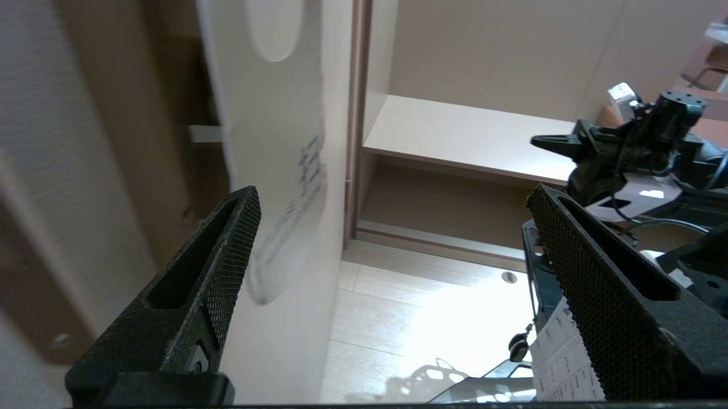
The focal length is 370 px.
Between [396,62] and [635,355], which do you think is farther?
[396,62]

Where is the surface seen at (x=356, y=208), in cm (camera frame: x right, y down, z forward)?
(-3.7, -0.9, 134.4)

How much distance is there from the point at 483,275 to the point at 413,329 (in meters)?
0.357

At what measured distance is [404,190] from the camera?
1.593m

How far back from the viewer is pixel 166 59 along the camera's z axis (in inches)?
4.54

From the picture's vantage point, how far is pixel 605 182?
0.561 metres

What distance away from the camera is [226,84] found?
0.105 metres

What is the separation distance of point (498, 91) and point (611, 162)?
3.188 ft

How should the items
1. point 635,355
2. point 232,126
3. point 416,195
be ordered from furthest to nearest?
1. point 416,195
2. point 232,126
3. point 635,355

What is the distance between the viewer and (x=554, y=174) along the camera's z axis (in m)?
1.131

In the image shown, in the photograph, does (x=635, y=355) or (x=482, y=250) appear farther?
(x=482, y=250)

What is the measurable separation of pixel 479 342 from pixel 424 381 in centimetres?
22.2

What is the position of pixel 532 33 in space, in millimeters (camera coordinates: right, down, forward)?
(571, -614, 1264)

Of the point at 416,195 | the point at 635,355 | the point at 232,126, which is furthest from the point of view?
the point at 416,195

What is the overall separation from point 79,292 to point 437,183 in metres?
1.590

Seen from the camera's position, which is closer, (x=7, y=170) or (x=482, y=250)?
(x=7, y=170)

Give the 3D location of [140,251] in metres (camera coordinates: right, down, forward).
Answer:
(-0.088, 0.016, 0.142)

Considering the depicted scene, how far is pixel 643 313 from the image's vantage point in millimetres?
76

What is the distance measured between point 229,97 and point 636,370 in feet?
0.397

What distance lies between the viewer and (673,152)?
513mm

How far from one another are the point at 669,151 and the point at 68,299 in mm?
666

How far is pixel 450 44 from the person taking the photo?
137.7 centimetres

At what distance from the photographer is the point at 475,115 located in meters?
1.448
